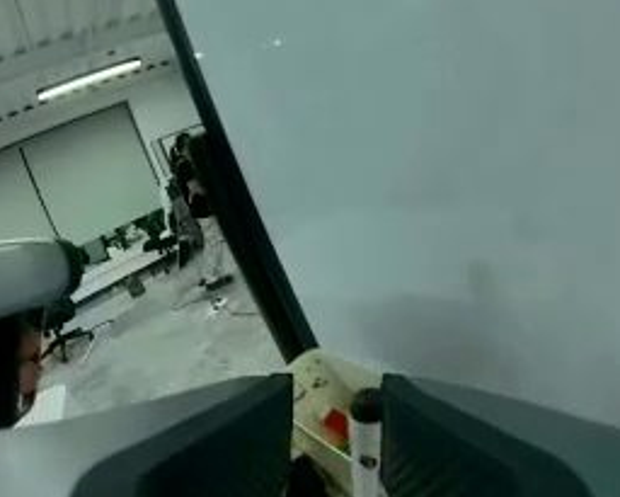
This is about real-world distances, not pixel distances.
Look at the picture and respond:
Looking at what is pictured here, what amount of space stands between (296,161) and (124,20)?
4276mm

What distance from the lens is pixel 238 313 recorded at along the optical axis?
3.115m

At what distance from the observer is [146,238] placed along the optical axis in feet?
15.554

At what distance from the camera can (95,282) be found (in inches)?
190.74

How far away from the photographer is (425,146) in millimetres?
122

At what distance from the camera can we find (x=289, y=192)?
0.201 m

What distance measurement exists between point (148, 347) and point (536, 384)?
138.33 inches

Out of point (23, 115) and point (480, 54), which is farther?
point (23, 115)

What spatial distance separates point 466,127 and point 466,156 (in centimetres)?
1.0

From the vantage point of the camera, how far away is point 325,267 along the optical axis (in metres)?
0.212

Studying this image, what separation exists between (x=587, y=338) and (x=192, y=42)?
25.0 cm

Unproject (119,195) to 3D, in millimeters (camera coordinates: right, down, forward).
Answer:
(-2450, -636, 4434)

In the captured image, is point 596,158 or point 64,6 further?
point 64,6

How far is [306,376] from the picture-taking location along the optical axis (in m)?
0.250

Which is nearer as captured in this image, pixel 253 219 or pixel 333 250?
pixel 333 250

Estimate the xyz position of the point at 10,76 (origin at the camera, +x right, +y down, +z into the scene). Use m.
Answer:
(-2.967, -1.565, 2.818)

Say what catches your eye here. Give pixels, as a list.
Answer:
- black cap [366, 406]

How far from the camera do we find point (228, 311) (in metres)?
3.201
